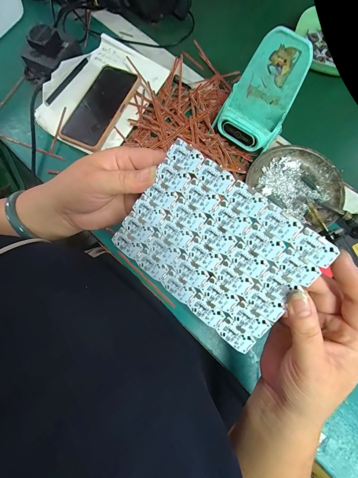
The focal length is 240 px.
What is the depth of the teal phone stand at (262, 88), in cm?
33.8
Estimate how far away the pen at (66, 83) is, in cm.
42.1
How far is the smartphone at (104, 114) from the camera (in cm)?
39.9
